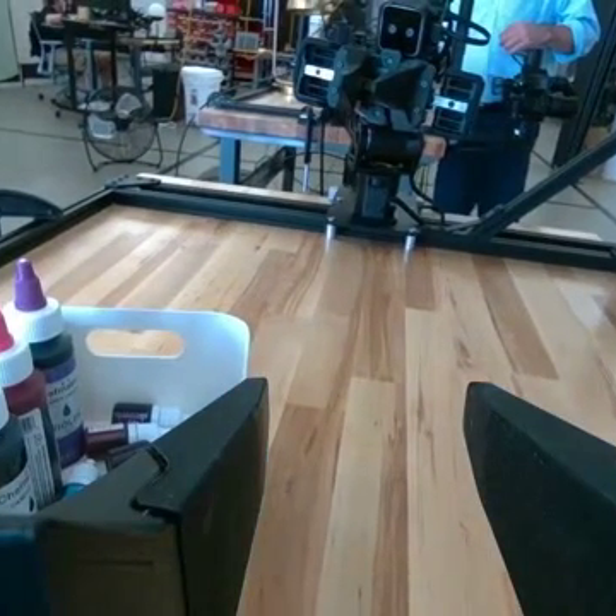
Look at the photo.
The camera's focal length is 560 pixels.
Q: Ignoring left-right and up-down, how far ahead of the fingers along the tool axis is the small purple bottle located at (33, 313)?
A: The small purple bottle located at (33, 313): 0.163 meters.
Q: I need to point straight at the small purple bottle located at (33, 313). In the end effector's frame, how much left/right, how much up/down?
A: You'd move 0.159 meters left and 0.040 meters down.
